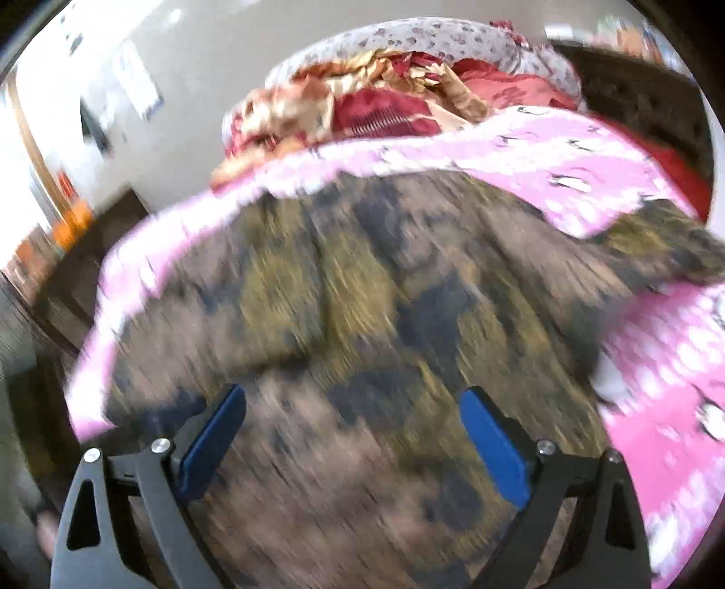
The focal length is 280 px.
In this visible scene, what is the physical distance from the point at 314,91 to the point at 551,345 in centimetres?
75.8

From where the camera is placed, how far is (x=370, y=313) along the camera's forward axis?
0.197 meters

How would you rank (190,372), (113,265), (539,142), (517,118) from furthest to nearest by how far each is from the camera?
(113,265) > (517,118) > (539,142) > (190,372)

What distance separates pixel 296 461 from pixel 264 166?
46.4cm

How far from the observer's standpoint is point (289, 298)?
22.6 centimetres

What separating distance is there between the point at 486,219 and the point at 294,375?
193 mm

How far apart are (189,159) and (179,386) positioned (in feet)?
4.922

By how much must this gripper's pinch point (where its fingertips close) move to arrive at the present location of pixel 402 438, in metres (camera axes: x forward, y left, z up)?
(0.017, -0.029, -0.038)

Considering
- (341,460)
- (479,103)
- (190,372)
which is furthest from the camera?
(479,103)

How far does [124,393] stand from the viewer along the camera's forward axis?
0.226 metres

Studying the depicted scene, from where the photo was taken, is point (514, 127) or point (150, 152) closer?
point (514, 127)

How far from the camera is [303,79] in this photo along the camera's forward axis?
570 mm

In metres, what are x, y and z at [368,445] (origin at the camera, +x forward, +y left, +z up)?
(0.148, -0.011, -0.080)

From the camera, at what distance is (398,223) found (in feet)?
0.743

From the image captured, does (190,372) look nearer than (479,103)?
Yes

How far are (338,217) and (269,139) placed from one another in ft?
1.558

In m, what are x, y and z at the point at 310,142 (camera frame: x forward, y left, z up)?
(0.448, 0.074, 0.311)

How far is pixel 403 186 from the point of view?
24.8cm

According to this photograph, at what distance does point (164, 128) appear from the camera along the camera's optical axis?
1.009 m

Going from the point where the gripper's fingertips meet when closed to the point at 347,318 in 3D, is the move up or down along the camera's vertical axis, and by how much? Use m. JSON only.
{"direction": "up", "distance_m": 0.030}

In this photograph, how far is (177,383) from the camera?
222 millimetres

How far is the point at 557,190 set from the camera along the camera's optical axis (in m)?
0.202

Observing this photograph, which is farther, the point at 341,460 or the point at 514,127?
the point at 514,127

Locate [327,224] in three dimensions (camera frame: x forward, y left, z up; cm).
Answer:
(25.0, 2.2, 7.9)

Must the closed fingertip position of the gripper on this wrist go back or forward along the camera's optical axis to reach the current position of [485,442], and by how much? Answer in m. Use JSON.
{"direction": "back", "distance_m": 0.048}

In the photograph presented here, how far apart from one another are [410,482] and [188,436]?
116 mm

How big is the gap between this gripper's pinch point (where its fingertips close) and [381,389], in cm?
4.2
